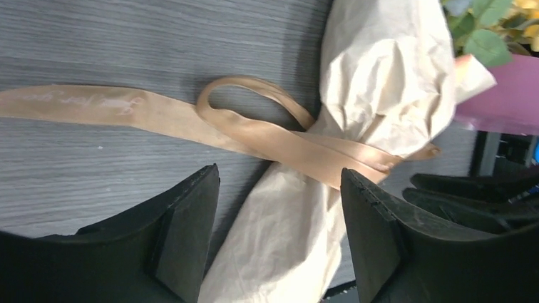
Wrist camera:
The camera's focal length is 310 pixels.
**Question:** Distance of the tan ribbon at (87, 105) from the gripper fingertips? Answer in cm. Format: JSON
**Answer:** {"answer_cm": 13.0}

